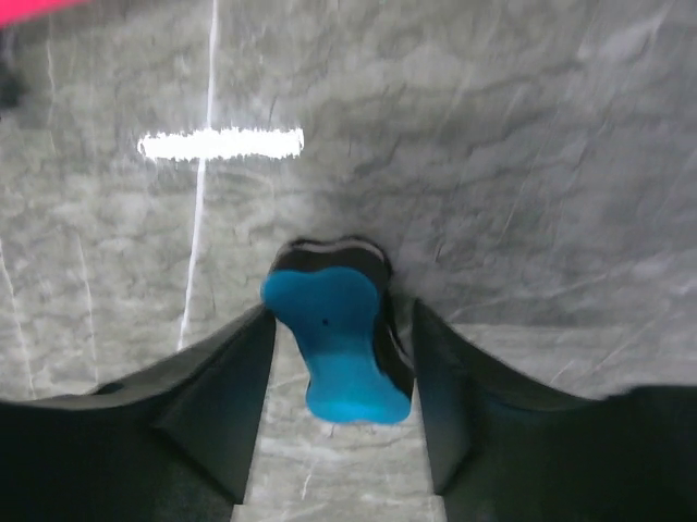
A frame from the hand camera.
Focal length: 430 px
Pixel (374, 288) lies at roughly 122 mm from the camera.
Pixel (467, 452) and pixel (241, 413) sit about 60 mm from each other.
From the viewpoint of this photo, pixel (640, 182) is 112 mm away.
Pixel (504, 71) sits 102 mm from the camera.
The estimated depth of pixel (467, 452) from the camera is 76 mm.
